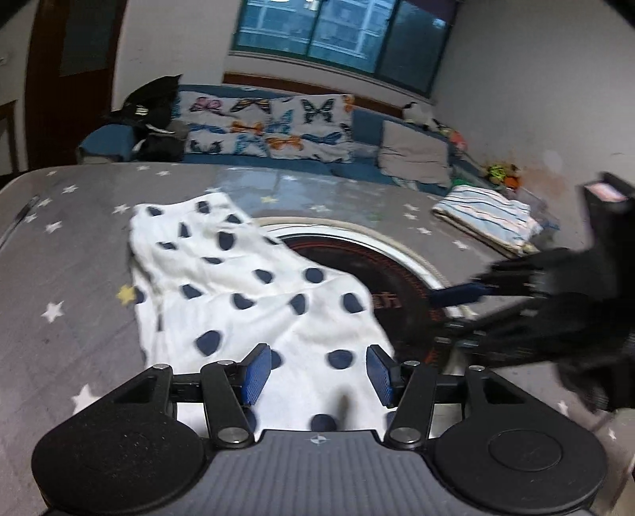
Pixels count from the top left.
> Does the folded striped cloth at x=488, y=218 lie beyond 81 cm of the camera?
Nope
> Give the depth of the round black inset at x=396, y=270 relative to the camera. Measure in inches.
13.9
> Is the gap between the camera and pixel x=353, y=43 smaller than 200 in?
Yep
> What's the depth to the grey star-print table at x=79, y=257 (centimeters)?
23.0
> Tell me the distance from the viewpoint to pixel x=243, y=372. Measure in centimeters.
10.3
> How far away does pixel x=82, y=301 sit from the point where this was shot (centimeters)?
19.5
